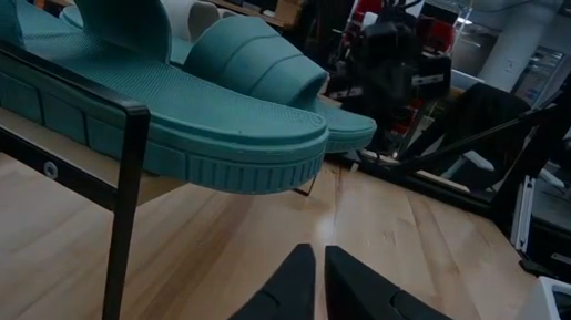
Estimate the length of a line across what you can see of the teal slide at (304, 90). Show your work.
Physical span ≈ 14.4 cm
Edge pixels: (203, 34), (374, 130)
Apparent span = sqrt((374 - 203)^2 + (130 - 34)^2) = 196 px
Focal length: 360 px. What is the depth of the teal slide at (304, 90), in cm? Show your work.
Distance from the camera = focal length * physical span / apparent span = 360 * 14.4 / 196 = 26.4 cm
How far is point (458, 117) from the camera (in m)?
2.166
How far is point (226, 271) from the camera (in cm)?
35.2
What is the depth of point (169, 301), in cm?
29.7
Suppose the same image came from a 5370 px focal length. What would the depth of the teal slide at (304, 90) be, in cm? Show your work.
Distance from the camera = focal length * physical span / apparent span = 5370 * 14.4 / 196 = 394.5 cm
